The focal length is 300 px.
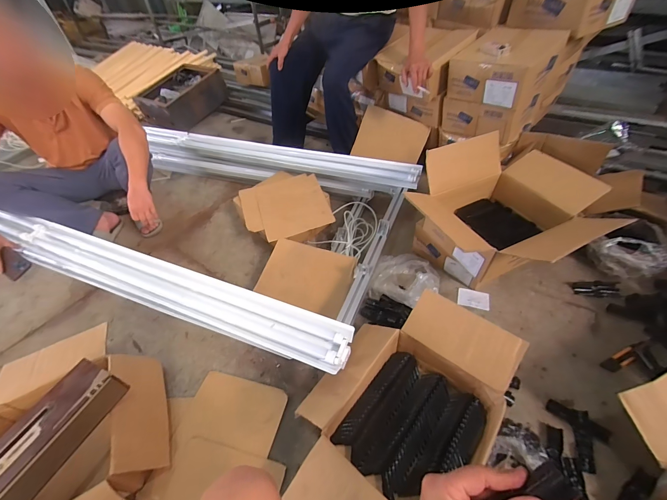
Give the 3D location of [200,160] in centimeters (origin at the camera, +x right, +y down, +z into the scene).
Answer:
(-70.6, -47.5, 160.8)

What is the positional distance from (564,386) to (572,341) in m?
0.154

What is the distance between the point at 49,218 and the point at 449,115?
1.693 m

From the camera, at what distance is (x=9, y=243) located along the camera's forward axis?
1078mm

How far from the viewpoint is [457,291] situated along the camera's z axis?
1.021 m

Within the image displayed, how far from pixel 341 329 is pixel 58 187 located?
1317 mm

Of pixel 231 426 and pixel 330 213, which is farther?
pixel 330 213

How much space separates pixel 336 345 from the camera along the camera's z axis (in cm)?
72.4

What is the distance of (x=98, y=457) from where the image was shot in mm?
749

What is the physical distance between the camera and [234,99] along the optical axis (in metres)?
2.480

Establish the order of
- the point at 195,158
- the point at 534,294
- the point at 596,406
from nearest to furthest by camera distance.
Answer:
the point at 596,406, the point at 534,294, the point at 195,158

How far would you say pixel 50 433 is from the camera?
0.615 metres

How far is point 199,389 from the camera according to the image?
2.802 ft

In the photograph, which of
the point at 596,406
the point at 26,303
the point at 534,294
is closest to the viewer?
the point at 596,406

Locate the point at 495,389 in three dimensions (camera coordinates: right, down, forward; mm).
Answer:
(370, 318, 689)

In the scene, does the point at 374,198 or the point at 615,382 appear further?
the point at 374,198

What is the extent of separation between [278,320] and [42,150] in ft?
3.932

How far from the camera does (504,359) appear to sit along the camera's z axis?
27.10 inches

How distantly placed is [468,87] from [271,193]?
0.877 metres

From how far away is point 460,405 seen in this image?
74.0 centimetres

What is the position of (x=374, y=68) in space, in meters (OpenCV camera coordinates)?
(0.187, -0.831, 1.386)

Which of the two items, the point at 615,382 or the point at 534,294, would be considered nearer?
the point at 615,382

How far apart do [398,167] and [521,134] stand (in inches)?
22.82
